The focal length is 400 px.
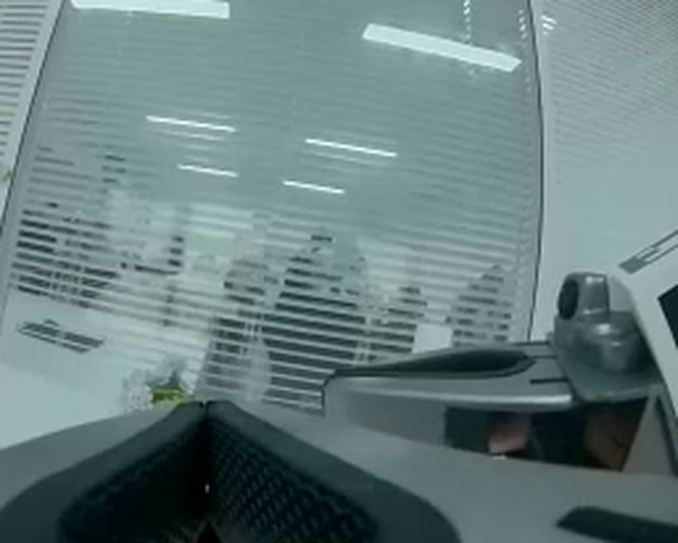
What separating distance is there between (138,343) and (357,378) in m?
0.60

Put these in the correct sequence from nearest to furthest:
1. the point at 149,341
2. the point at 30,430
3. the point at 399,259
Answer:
1. the point at 30,430
2. the point at 149,341
3. the point at 399,259

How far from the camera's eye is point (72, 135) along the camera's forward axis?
61.1 cm

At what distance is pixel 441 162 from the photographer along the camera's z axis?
2.618ft

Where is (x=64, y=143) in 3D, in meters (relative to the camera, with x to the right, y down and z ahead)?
(-0.513, -0.244, 0.607)

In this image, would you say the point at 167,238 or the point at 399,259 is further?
the point at 399,259

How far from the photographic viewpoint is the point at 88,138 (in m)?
0.62

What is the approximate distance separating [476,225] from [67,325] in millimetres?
809

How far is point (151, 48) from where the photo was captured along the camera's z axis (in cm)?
65.1

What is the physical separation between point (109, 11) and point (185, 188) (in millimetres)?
440

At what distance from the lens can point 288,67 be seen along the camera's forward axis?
2.369 ft

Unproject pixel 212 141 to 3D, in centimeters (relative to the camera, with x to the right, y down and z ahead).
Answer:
(-22.5, -24.3, 68.5)

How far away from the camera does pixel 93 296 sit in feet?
2.07

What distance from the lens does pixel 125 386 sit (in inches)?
23.60

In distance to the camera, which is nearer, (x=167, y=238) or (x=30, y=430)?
(x=30, y=430)

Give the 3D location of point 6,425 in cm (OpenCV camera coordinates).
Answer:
(-41.1, 22.6, 38.9)

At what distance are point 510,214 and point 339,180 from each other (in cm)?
36.4

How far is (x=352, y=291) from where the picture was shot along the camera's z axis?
75.2 cm

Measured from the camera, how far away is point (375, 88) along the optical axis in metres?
0.77

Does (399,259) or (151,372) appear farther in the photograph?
(399,259)

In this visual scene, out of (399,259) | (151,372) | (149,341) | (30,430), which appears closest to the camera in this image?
(30,430)

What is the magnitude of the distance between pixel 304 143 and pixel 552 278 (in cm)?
57.8

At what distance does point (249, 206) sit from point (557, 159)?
675 millimetres
